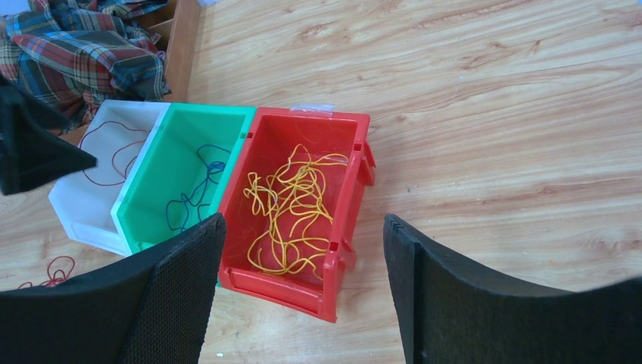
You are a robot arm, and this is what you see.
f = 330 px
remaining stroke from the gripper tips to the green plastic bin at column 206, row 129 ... 22 centimeters
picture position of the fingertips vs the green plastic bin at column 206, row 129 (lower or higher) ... Lower
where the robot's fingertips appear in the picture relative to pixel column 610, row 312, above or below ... Above
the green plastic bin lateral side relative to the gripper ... Left
